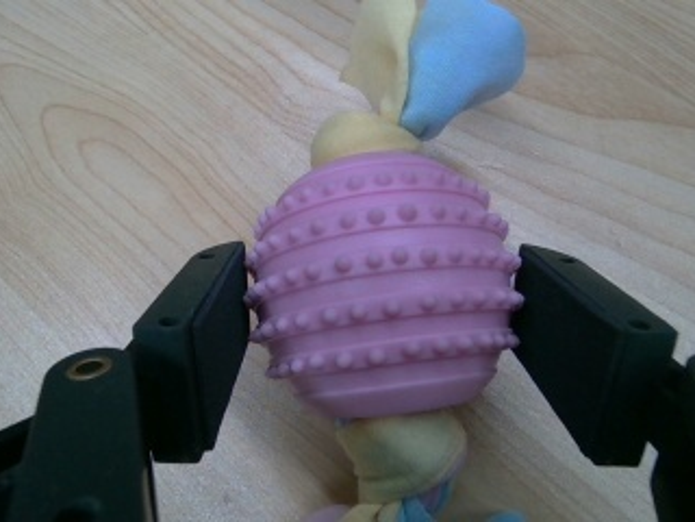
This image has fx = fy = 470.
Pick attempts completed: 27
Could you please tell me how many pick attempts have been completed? 27 pick attempts have been completed.
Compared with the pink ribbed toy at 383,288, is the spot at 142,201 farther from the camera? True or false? True.
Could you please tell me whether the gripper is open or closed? Partly open, closed around an object
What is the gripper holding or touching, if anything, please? A pink ribbed ball toy
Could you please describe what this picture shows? A pink ribbed, studded ball with knotted yellow and blue fabric at its ends sits between two black gripper fingers above a light wood-grain surface.
